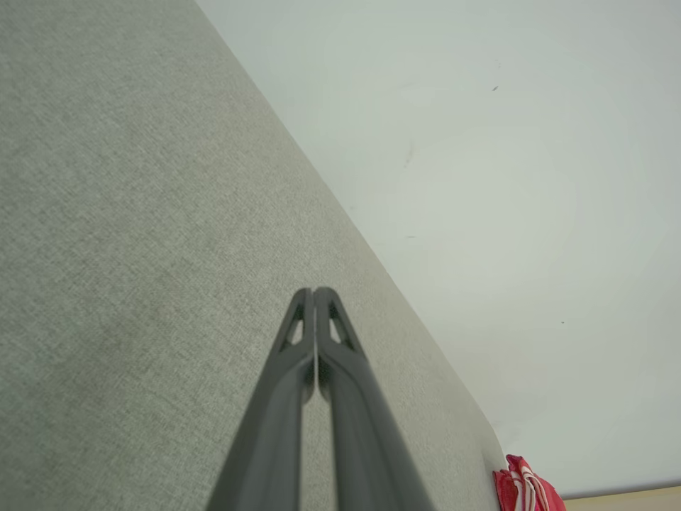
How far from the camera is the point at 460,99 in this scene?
49.7 centimetres

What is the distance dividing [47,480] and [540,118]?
0.60 m

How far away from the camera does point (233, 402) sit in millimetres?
162

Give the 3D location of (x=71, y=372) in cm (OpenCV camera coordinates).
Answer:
(-9.3, 4.1, 11.1)

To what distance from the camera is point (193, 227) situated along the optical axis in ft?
0.60

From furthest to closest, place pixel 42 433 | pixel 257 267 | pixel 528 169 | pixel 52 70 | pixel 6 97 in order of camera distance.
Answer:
pixel 528 169, pixel 257 267, pixel 52 70, pixel 6 97, pixel 42 433

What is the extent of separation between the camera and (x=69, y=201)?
13.1 cm

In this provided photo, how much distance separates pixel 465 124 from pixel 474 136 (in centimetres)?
2.2

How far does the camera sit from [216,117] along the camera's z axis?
0.25 meters

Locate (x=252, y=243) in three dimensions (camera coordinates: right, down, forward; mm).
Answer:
(-57, -7, 222)

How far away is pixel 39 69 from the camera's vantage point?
140 mm

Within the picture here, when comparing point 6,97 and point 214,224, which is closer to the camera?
point 6,97

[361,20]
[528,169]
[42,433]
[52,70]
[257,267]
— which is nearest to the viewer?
[42,433]

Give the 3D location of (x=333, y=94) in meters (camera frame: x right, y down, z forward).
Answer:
(-0.012, -0.232, 0.502)

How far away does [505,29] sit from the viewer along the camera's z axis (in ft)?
1.47

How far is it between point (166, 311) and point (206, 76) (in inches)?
8.03

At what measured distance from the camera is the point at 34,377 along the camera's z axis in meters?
0.10

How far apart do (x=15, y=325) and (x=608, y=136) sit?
0.64 m

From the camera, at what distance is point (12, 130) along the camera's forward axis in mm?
122

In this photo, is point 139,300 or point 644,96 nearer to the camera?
point 139,300

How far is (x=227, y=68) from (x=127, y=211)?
21.5cm

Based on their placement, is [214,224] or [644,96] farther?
[644,96]

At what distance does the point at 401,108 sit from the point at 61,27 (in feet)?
1.40
